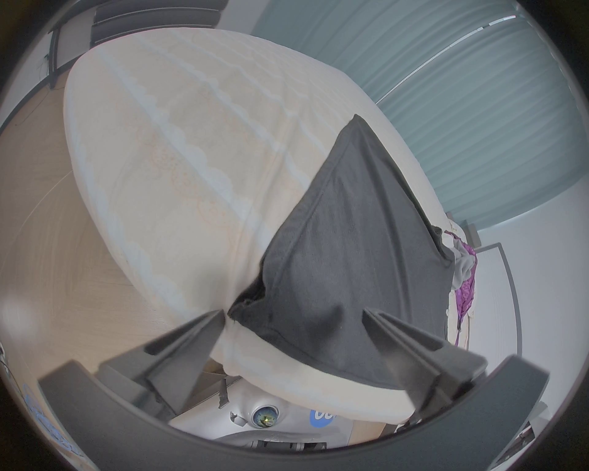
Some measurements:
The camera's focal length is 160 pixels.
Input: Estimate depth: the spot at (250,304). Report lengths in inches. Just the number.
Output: 3.7
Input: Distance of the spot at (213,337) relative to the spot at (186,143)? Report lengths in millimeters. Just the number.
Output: 136
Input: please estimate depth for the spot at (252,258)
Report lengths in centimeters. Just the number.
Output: 10.5
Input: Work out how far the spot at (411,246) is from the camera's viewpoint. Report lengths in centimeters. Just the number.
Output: 25.6
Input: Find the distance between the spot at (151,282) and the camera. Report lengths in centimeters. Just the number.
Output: 7.5
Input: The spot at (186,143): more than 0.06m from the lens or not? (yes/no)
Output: Yes
